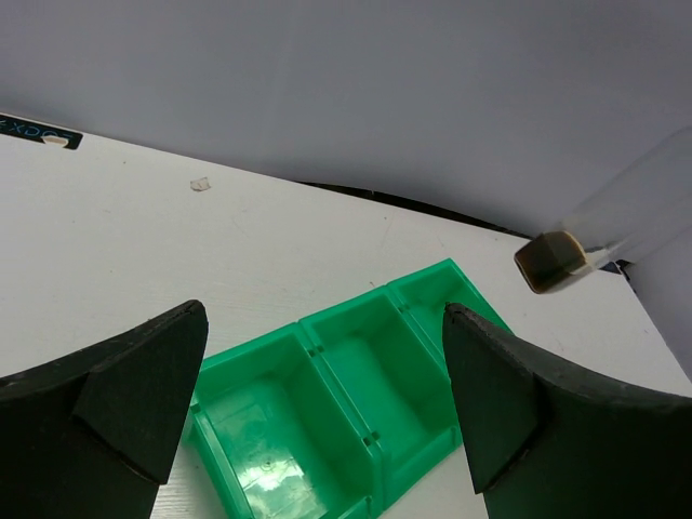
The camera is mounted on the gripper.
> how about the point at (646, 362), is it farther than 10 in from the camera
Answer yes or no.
yes
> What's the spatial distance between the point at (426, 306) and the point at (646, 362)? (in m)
0.435 m
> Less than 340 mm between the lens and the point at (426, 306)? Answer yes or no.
no
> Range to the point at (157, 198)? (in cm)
53.0 cm
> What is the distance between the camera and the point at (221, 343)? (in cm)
44.4 cm
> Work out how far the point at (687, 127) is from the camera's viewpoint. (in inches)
25.9 in
